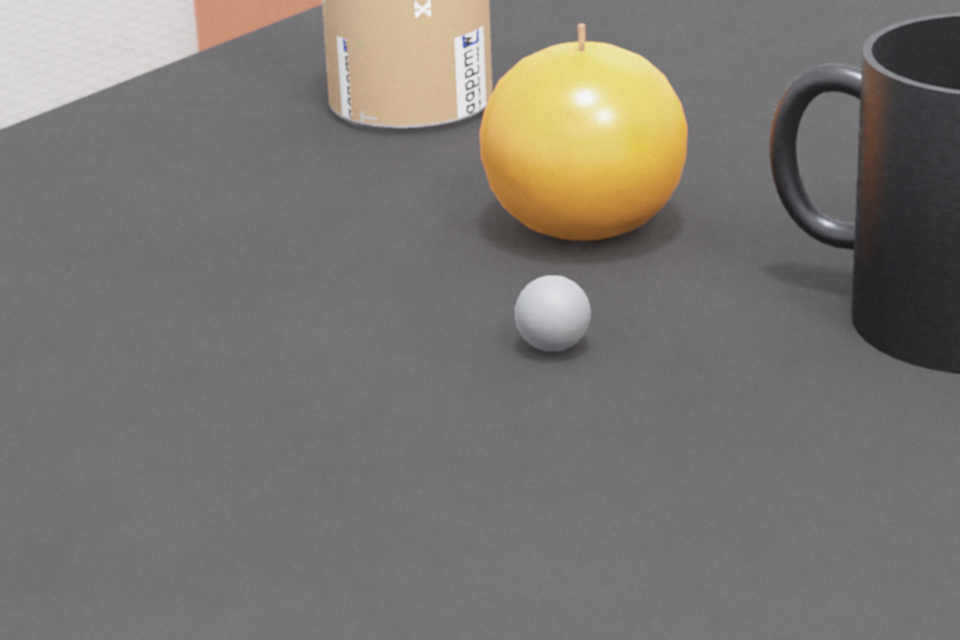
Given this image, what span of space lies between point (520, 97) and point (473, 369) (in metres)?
0.121

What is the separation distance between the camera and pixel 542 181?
82.6 centimetres

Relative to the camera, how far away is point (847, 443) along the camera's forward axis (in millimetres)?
710

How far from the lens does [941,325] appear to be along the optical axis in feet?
2.446

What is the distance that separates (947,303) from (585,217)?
0.152 meters

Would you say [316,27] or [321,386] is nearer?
[321,386]

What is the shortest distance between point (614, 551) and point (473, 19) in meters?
0.371

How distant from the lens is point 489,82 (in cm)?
99.2

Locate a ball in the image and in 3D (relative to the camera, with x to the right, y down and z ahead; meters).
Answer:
[552,313], at (0.025, -0.002, 0.761)

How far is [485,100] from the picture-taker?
98.9cm

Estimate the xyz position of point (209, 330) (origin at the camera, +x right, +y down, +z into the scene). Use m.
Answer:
(-0.098, 0.004, 0.803)

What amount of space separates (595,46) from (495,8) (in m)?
0.294

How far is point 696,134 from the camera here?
962 millimetres

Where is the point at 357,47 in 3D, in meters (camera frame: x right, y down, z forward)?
(-0.053, -0.119, 0.962)

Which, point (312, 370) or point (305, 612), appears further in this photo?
point (312, 370)

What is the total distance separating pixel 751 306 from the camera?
804mm

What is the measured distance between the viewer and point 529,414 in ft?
2.414

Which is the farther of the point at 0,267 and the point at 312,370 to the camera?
the point at 0,267
